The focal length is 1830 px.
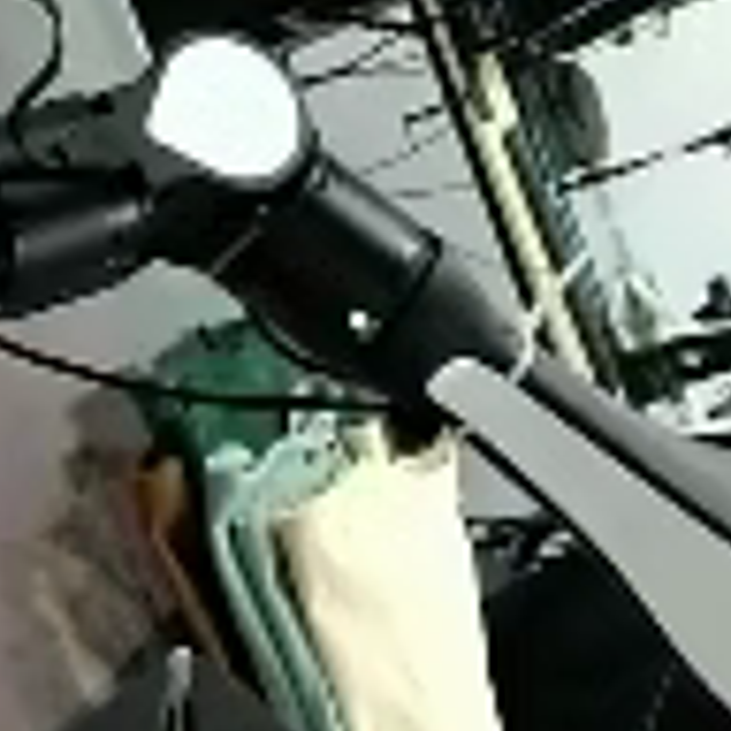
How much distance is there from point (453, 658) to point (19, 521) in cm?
28.0

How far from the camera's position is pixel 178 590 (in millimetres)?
950

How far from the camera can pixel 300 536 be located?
95.9cm

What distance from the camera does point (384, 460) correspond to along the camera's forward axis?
40.42 inches

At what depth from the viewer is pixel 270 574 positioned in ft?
3.124

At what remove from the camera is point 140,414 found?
3.209 ft

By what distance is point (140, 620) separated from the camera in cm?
95.1

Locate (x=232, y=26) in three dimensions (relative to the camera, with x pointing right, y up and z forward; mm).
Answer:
(-211, 535, 2909)

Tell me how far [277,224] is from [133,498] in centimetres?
35.7

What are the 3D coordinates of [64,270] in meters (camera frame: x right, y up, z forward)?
(-0.096, 0.031, 0.581)

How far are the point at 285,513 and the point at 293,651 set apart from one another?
0.236ft

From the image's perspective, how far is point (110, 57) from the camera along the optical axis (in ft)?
4.041

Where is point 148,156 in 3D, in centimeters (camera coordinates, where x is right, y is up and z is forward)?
(-7.0, 6.8, 59.5)

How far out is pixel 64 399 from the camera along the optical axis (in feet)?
3.163

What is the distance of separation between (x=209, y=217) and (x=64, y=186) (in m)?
0.062

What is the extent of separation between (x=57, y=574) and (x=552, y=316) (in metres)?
1.950

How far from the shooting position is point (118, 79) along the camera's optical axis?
1.230m
